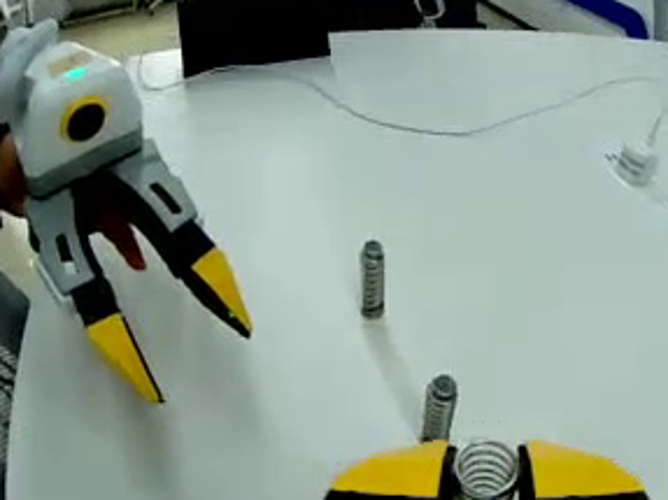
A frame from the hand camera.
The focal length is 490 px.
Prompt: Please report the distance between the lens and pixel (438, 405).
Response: about 224 millimetres

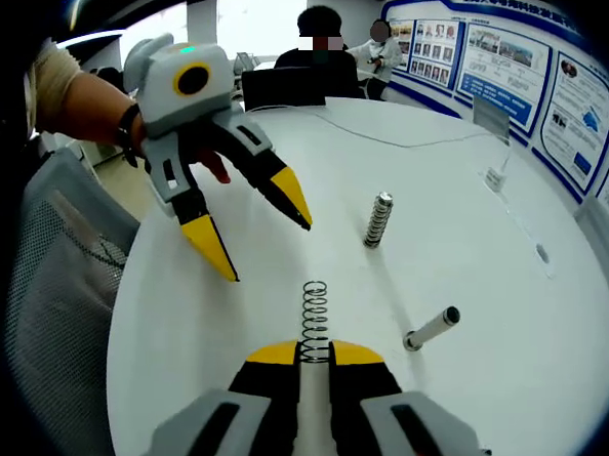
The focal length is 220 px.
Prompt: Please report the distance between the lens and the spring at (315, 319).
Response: about 152 millimetres

